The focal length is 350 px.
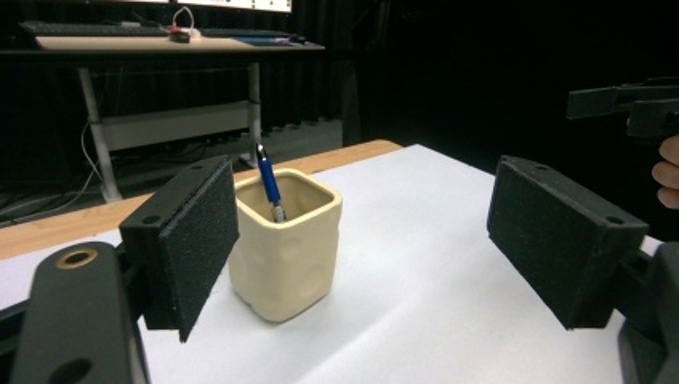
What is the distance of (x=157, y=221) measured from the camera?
2.17 inches

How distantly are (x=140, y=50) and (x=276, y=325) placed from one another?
1.051 m

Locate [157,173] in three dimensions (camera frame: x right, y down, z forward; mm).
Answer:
(-1001, -104, 1905)

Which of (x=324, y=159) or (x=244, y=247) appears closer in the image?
(x=244, y=247)

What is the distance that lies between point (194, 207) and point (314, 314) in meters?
0.281

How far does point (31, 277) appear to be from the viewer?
33.0cm

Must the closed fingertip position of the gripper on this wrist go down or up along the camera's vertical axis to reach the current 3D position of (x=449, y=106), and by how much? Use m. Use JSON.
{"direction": "up", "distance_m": 0.312}

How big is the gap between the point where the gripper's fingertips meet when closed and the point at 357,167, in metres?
0.515

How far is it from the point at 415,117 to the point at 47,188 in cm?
175.9

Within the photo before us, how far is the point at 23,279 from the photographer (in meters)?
0.327

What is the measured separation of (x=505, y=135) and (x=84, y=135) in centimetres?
172.7

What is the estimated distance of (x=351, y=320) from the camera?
1.049ft

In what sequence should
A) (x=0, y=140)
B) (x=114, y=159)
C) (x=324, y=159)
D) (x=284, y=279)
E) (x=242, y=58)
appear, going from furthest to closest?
(x=114, y=159) → (x=0, y=140) → (x=242, y=58) → (x=324, y=159) → (x=284, y=279)

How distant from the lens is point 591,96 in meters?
0.308

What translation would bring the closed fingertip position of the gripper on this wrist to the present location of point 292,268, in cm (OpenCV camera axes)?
(-4.2, 6.4, 16.8)

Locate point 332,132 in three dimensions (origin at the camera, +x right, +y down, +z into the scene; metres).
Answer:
(-0.059, -0.477, 2.741)

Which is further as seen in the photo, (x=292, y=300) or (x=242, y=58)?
(x=242, y=58)

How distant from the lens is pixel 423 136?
4.738 feet

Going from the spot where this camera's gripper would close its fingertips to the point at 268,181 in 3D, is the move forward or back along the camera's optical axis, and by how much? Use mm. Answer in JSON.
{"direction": "forward", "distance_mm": 203}

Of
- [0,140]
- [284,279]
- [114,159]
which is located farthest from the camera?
[114,159]

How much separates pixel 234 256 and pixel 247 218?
0.186 ft

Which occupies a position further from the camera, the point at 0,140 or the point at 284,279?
the point at 0,140

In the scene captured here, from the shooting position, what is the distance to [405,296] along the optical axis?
35.3 centimetres

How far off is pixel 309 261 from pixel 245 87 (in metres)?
2.159

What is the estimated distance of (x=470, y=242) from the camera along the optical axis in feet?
1.470

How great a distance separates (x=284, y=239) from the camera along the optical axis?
257mm

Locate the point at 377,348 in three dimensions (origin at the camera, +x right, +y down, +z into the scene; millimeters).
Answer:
(32, 133, 297)
